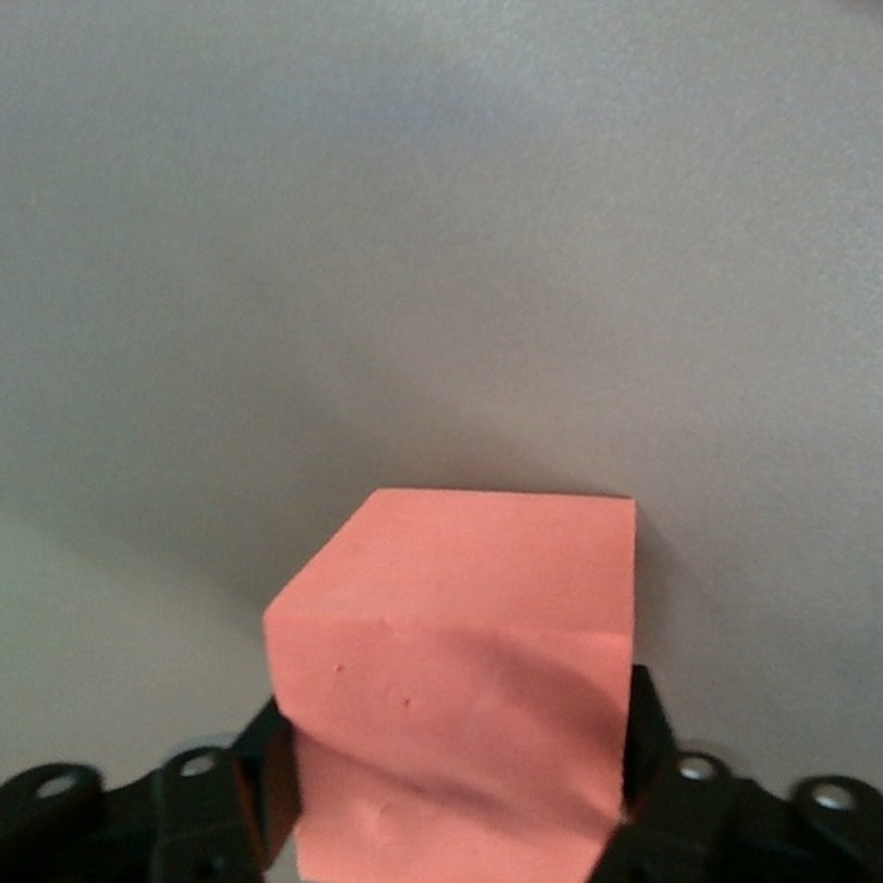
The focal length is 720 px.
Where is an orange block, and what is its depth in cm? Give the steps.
Position in the image: (451, 642)
Endpoints: (275, 686), (628, 686)
Size in pixels = 628 - 275 = 353 px
True size ≈ 6.0 cm
Depth = focal length · true size / size in pixels = 720 · 6.0 / 353 = 12.2 cm
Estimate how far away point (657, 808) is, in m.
0.101
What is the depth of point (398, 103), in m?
0.148
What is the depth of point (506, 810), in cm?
12.3
